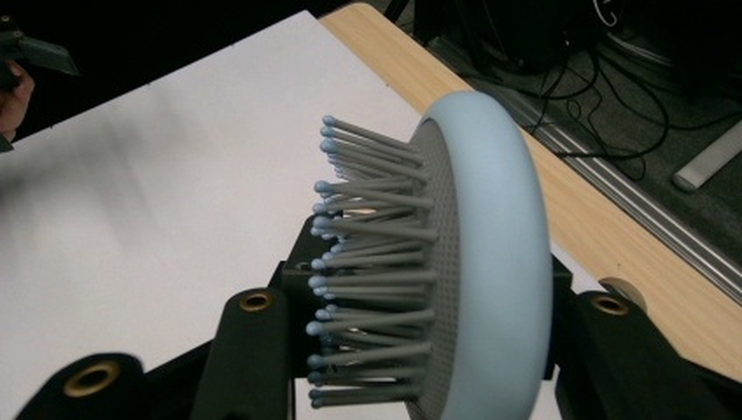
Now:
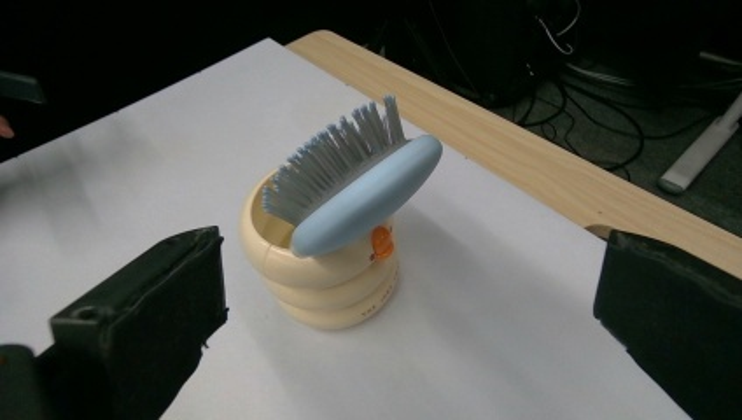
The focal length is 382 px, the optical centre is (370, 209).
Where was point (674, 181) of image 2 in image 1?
[688, 178]
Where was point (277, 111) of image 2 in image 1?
[314, 107]
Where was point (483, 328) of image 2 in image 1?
hidden
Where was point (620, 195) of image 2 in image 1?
[640, 248]
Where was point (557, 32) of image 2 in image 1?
[603, 0]
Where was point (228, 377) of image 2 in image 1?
hidden
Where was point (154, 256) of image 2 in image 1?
on the gripper
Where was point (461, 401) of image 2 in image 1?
out of view
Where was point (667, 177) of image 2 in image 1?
[682, 174]
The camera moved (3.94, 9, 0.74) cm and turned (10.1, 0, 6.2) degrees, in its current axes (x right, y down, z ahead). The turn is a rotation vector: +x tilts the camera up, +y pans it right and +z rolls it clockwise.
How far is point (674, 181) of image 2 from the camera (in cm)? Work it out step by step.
Match in image 1: (688, 178)
Lens distortion: small
Corrected for the turn = (688, 178) rotated by (-10.1, 0, -6.2) degrees = (684, 211)
Parallax in y = 211 − 181 = 30 px
Pixels from centre = 211 − 209 = 2 px
Depth = (focal length × move down − pixels from centre × move ahead) ÷ parallax = (382 × 9 − 2 × 0.74) ÷ 30 = (3438 − 1.48) ÷ 30 = 3436.52 ÷ 30 = 114.6 cm
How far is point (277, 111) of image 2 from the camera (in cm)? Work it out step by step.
Match in image 1: (314, 107)
Lens distortion: small
Corrected for the turn = (314, 107) rotated by (-10.1, 0, -6.2) degrees = (309, 183)
Parallax in y = 183 − 111 = 72 px
Pixels from centre = 183 − 209 = -26 px
Depth = (focal length × move down − pixels from centre × move ahead) ÷ parallax = (382 × 9 − (-26) × 0.74) ÷ 72 = (3438 − (-19.24)) ÷ 72 = 3457.24 ÷ 72 = 48.0 cm
